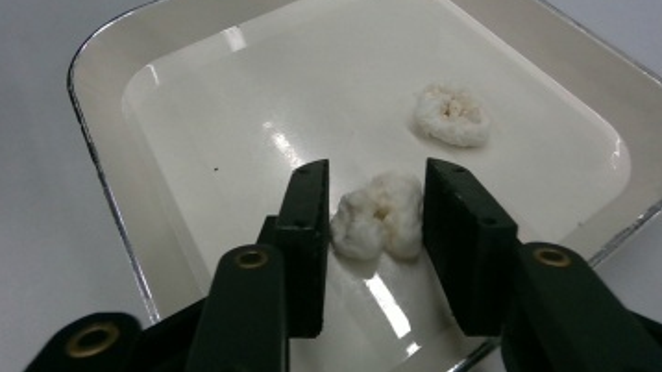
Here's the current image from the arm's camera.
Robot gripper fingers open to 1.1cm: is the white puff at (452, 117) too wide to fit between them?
yep
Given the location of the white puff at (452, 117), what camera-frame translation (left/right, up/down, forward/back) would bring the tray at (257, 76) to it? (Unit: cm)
right: 6.4; down: 1.7; back: 2.1
